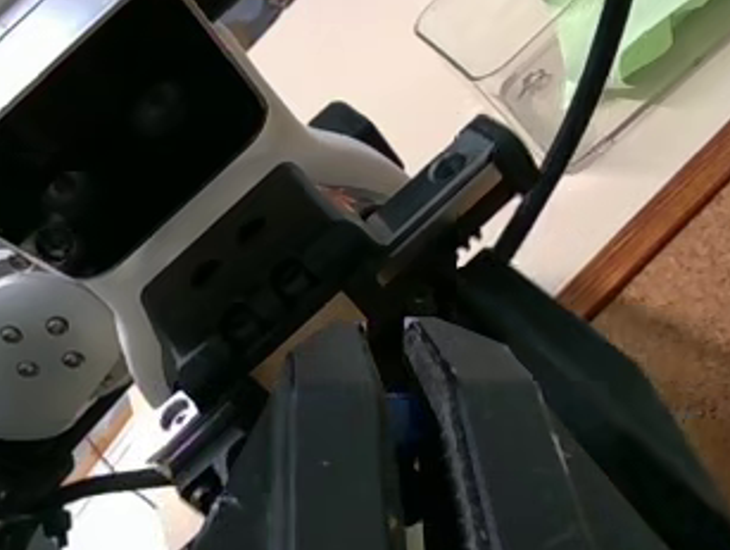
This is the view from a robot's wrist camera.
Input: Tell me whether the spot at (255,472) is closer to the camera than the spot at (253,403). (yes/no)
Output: yes
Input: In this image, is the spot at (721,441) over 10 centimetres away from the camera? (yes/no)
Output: yes
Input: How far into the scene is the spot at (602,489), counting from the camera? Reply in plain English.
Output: About 7.0 centimetres.
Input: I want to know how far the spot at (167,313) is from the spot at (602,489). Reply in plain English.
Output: Around 9.6 centimetres, point to point.
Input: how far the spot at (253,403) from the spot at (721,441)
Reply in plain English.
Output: Approximately 13.9 centimetres.
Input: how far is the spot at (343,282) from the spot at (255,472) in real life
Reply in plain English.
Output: 7.2 centimetres or so.
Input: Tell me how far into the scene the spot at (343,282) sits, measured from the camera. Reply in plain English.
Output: It's roughly 14.2 centimetres from the lens.
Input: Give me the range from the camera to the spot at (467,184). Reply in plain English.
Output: About 14.5 centimetres from the camera.
